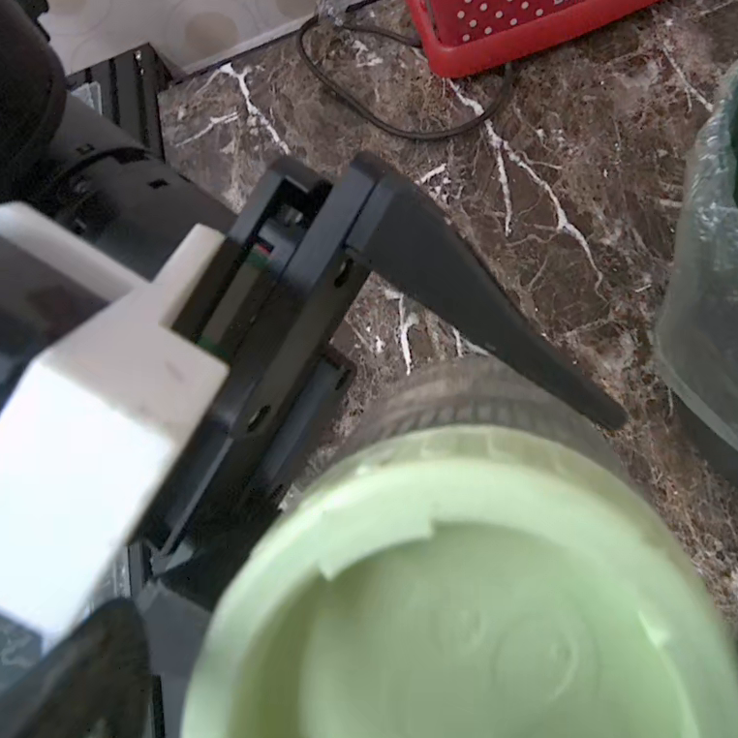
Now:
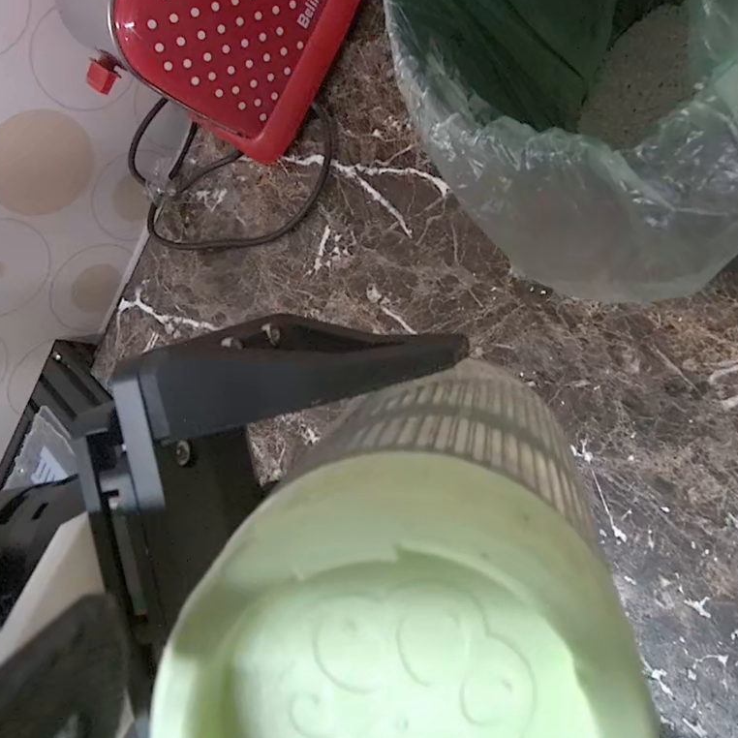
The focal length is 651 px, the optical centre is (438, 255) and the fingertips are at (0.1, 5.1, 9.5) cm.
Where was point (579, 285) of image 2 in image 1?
[707, 413]
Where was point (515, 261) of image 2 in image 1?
[659, 345]
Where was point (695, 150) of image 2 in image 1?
out of view
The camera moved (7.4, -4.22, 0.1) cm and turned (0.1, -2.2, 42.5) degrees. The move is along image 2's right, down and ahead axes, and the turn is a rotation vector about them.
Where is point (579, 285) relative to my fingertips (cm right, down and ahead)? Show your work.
Same point in image 1: (707, 413)
Lens distortion: small
With the camera's turn undone = (707, 413) rotated by (-0.1, 2.2, -42.5) degrees = (772, 181)
Parallax in x = 772 − 579 = 193 px
Pixels from centre = 772 − 438 = 334 px
Depth = (focal length × move right − pixels from centre × move ahead) / parallax = (651 × 7.4 − 334 × 0.1) / 193 = (4817.4 − 33.4) / 193 = 4784 / 193 = 24.8 cm
Right of the camera = (x − centre x) × depth / focal length = (579 − 438) × 24.8 / 651 = 5.4 cm
Down from the camera = (y − centre y) × depth / focal length = (285 − 255) × 24.8 / 651 = 1.1 cm
Offset = (right, down, depth) − fingertips = (5.4, 1.1, 24.8) − (0.1, 5.1, 9.5) = (5.3, -4.0, 15.3) cm
Is that point where the fingertips would close? no
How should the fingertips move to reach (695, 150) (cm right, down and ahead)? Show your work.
Same point in image 1: out of view, so can't triangulate
Estimated depth ≈ 19.2 cm
Right of the camera ≈ 7.6 cm
Down from the camera ≈ -2.9 cm
Offset = (right, down, depth) − fingertips = (7.6, -2.9, 19.2) − (0.1, 5.1, 9.5) = (7.5, -8.0, 9.7) cm
Is that point where the fingertips would close? no
